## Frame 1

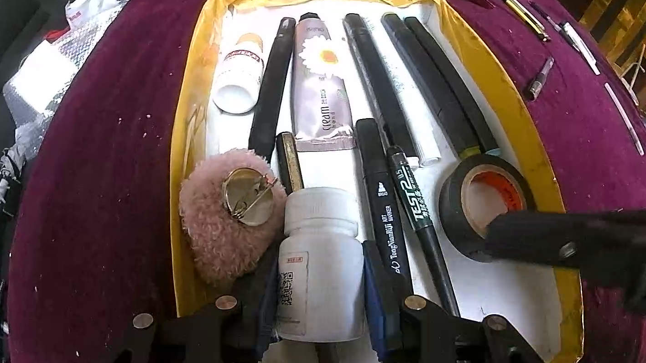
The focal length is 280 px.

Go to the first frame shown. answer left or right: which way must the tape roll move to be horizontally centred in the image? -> left
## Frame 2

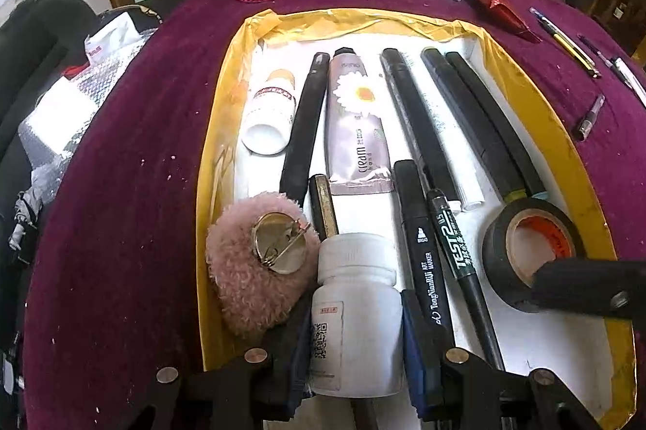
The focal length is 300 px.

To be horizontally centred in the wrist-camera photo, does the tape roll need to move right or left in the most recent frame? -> left
